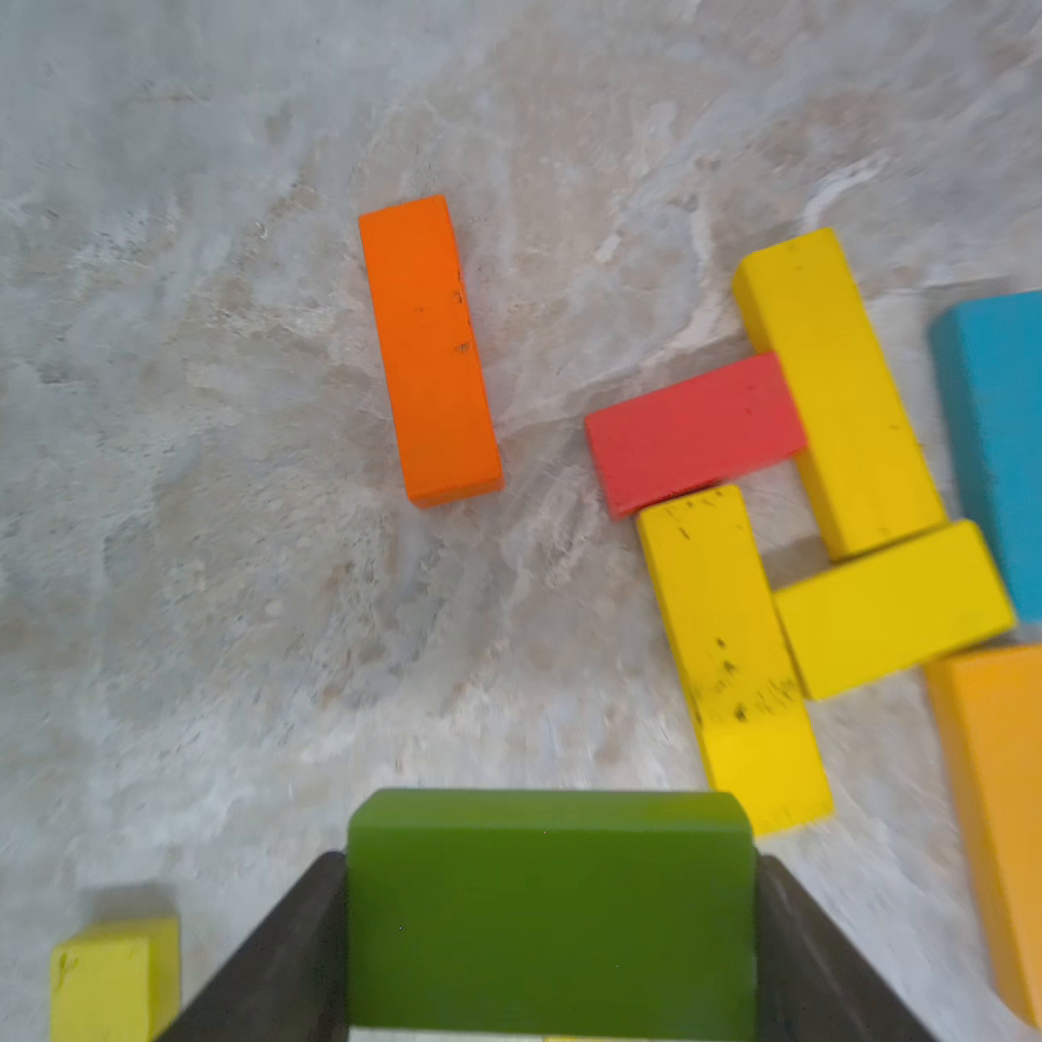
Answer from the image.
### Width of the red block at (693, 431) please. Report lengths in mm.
I'd put it at 29 millimeters.

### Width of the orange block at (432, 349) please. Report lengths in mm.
I'd put it at 28 millimeters.

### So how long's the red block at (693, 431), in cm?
Around 6 centimeters, longest side.

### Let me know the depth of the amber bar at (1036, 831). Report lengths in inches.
6 inches or so.

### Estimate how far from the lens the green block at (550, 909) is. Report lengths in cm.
8 centimeters from the camera.

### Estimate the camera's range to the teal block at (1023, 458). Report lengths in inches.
That's 6 inches.

